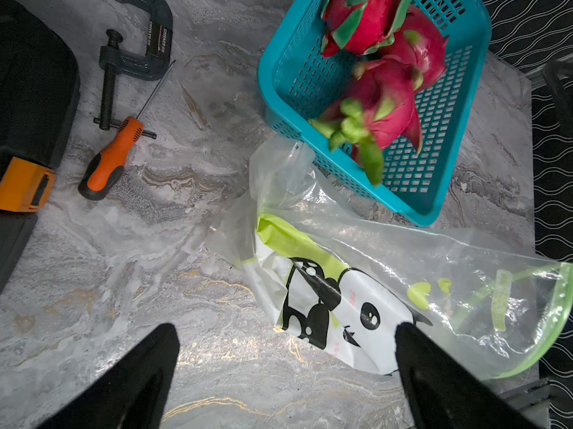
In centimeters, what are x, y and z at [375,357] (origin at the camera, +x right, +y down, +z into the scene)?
(9.8, 14.7, 27.1)

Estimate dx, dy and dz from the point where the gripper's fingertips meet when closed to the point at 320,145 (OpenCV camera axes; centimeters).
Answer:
(3.2, -11.0, 13.3)

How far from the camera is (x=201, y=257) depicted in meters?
0.279

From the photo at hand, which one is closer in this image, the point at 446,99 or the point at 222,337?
the point at 222,337

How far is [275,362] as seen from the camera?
31.4cm

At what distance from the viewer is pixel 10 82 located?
17.5cm

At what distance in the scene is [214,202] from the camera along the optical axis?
0.936 ft

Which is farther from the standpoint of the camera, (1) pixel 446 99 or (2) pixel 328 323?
(1) pixel 446 99

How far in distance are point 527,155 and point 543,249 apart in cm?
23.3

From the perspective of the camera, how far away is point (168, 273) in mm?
265

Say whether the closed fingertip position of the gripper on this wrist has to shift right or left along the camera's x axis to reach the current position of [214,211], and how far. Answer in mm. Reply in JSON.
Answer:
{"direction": "left", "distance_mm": 87}

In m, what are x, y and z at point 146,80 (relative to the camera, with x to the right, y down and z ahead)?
(-0.154, -0.138, 0.259)

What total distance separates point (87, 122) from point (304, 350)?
1.160ft

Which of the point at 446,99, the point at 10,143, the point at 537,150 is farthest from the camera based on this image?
the point at 537,150

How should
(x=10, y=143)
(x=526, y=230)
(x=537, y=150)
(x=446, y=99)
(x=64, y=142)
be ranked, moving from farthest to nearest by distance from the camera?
(x=537, y=150) > (x=526, y=230) > (x=446, y=99) > (x=64, y=142) > (x=10, y=143)

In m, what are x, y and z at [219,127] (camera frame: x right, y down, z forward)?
(-0.082, -0.100, 0.288)

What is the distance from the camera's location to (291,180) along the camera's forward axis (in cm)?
22.1

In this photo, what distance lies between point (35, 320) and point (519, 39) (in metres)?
0.965

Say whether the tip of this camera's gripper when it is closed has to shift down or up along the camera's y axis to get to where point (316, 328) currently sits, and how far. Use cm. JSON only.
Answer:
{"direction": "down", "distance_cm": 7.2}

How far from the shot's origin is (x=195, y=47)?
0.279 meters

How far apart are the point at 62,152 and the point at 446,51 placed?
54.2cm

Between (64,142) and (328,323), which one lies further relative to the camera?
(328,323)

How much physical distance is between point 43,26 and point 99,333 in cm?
25.3

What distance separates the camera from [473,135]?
0.507 meters

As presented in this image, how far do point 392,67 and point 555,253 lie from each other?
0.682 m

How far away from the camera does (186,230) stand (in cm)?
27.3

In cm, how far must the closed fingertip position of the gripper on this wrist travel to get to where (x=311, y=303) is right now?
18.4
